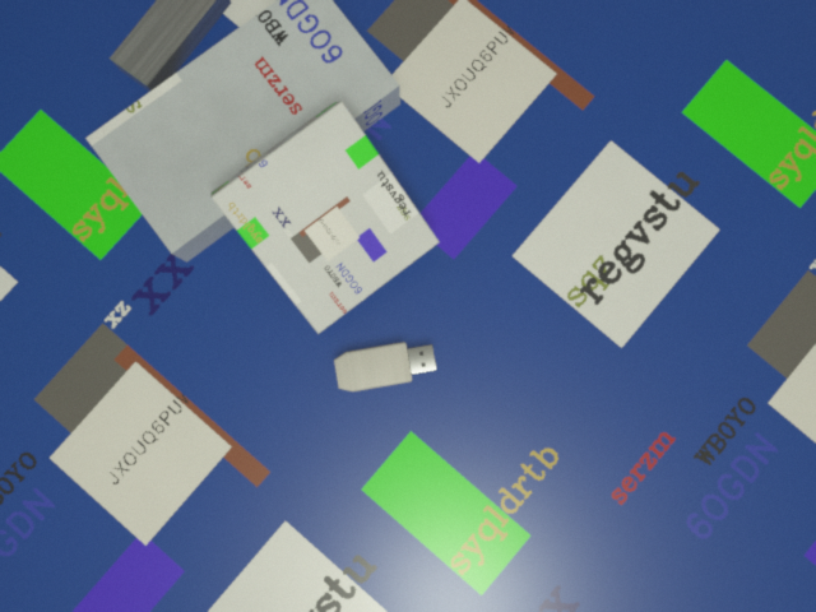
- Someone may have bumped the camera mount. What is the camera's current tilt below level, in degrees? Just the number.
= 84
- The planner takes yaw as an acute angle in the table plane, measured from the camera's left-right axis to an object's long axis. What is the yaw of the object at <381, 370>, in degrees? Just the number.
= 10
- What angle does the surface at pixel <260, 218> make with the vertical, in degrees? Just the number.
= 67
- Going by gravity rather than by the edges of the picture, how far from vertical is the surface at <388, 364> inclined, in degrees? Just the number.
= 90
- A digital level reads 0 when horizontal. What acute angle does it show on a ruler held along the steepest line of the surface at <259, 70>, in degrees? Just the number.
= 0
